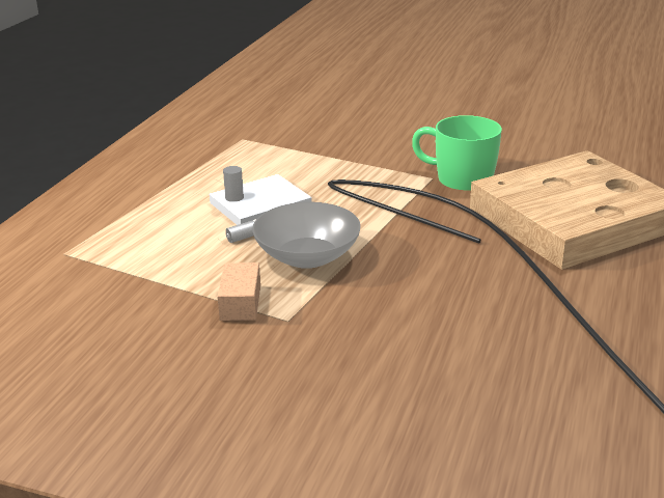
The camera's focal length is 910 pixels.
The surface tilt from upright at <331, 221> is 39°.
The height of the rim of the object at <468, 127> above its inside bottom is 0.071 m.
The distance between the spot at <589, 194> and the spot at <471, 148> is 0.160 m.
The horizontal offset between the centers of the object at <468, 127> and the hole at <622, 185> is 0.205 m.
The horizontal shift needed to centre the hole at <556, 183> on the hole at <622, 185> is 0.078 m.
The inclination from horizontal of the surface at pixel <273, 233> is 45°.
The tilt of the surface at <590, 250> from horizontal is 90°.
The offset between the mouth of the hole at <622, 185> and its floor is 0.012 m.
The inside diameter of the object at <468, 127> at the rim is 0.082 m.
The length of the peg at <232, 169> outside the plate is 0.039 m.
